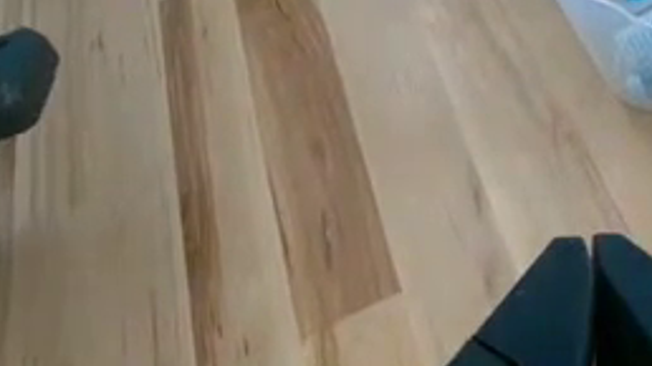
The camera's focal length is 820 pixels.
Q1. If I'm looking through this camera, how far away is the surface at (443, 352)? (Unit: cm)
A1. 29.9 centimetres.

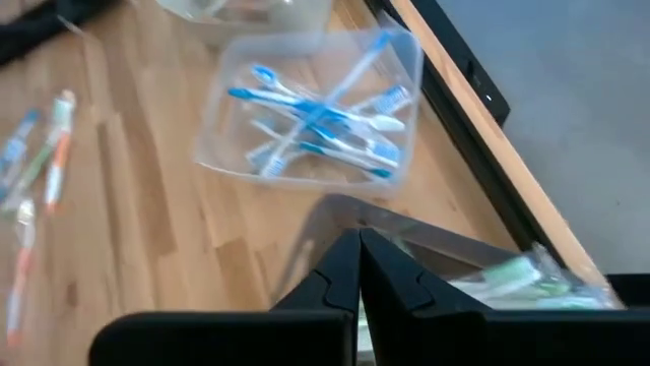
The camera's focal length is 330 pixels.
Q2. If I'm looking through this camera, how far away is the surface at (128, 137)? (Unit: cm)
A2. 44.1 centimetres.

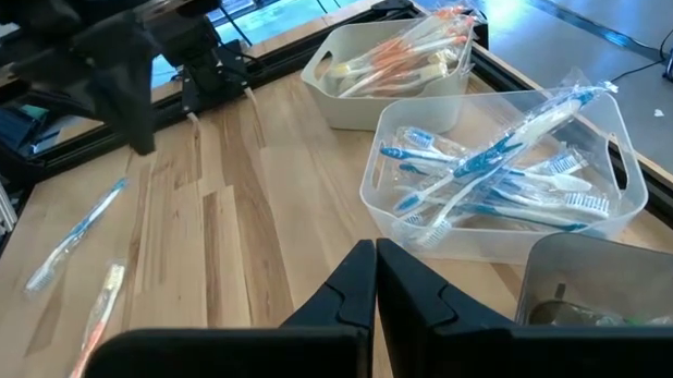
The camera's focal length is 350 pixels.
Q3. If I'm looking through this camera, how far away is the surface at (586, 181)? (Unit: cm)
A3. 29.8 centimetres.

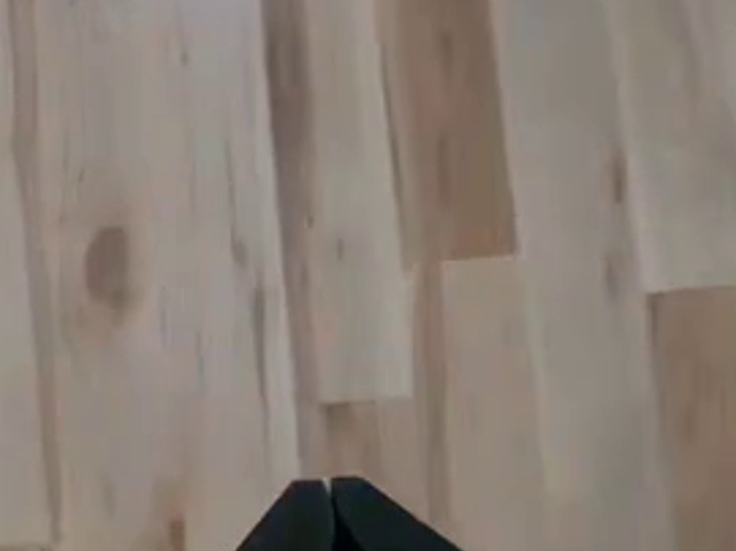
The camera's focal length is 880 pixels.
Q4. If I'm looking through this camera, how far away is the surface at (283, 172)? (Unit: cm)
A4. 33.7 centimetres.

